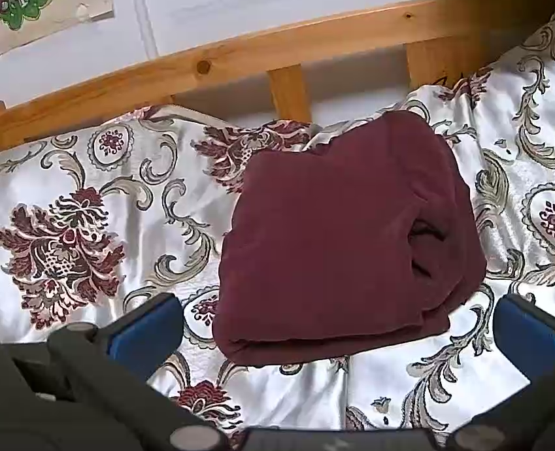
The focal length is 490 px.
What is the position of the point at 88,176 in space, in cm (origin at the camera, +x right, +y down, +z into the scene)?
(-24.5, -5.9, 59.0)

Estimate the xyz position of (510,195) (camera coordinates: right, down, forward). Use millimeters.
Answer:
(215, -26, 413)

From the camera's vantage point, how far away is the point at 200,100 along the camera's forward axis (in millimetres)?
684

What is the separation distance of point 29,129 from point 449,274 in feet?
2.19

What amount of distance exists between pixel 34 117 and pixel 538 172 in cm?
71.4

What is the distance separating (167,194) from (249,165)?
12.2 centimetres

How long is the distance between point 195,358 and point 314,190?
0.21m

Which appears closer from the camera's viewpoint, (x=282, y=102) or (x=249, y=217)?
(x=249, y=217)

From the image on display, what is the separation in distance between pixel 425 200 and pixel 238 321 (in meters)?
0.18

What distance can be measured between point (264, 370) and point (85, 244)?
279mm

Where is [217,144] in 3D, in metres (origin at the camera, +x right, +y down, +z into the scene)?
(-0.082, -0.108, 0.648)

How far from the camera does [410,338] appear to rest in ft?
1.13

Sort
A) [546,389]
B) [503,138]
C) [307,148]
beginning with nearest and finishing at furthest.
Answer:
1. [546,389]
2. [503,138]
3. [307,148]

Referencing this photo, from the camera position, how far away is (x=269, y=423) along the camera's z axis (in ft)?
1.08

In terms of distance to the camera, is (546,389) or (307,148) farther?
(307,148)

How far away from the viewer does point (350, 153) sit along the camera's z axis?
0.49 metres

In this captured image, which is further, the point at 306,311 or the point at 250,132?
the point at 250,132

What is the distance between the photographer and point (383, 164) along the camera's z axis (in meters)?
0.44

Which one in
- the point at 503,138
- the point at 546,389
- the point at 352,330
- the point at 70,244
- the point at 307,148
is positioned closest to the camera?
the point at 546,389

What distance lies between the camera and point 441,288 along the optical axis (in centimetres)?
34.8

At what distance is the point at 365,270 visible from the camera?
386 millimetres

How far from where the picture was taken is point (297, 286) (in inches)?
15.70

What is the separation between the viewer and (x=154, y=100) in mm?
671
